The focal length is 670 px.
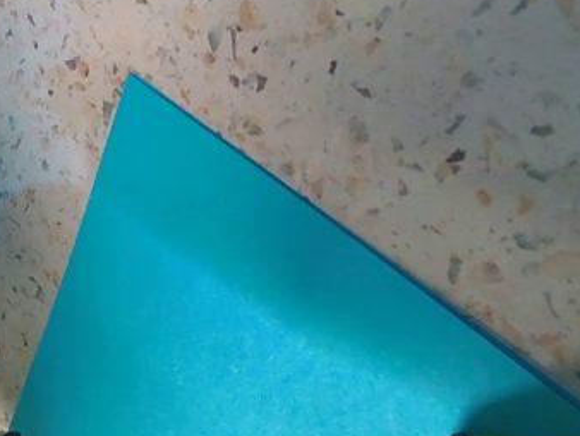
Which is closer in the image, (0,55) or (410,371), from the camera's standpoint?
(410,371)

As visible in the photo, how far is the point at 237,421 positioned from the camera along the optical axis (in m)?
0.115

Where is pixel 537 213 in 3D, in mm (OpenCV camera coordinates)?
(29, -1, 82)

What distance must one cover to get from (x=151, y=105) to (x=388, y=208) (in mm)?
45

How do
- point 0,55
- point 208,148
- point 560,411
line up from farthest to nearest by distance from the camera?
point 0,55, point 208,148, point 560,411

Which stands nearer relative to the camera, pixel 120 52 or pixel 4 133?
pixel 120 52

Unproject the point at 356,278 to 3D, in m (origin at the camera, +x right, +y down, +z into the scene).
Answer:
(0.009, 0.009, 0.097)

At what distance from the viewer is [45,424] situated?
149mm

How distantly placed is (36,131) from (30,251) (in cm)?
2.7

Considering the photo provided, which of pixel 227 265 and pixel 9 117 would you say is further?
pixel 9 117

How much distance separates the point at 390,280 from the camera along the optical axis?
3.70 inches

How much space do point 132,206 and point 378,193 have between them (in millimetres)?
48

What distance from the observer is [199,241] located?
0.111 metres

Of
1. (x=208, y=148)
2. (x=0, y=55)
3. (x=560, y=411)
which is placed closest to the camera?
(x=560, y=411)

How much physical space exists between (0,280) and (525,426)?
11.4 cm

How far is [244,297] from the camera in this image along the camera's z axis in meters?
0.109

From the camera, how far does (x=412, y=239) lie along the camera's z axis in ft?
0.300

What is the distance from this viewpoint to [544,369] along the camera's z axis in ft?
0.282

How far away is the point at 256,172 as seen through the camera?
0.103 metres

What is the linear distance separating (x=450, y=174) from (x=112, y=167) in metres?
0.062

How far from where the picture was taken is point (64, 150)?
126 millimetres

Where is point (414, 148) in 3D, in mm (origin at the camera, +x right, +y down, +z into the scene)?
(16, -9, 88)

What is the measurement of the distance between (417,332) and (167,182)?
0.157ft
